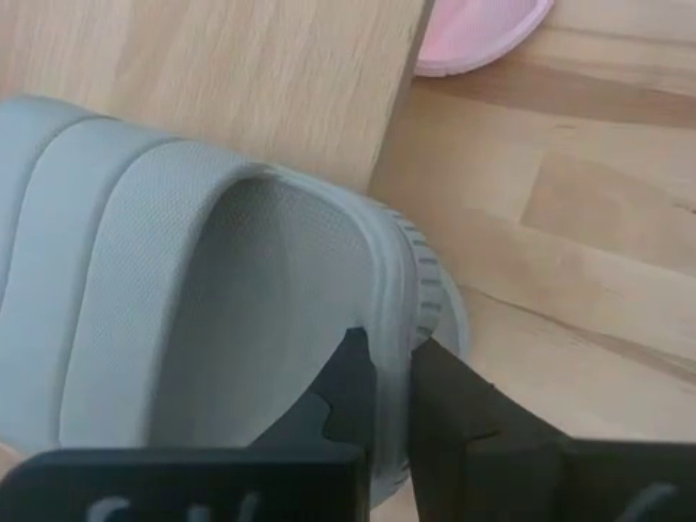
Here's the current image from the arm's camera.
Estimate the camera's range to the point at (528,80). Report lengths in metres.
~0.282 metres
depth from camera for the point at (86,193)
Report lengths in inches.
~4.4 inches
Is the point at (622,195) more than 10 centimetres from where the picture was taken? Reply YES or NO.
YES
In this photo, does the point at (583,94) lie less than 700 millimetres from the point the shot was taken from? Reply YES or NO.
YES
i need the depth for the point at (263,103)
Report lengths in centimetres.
~17.4 centimetres
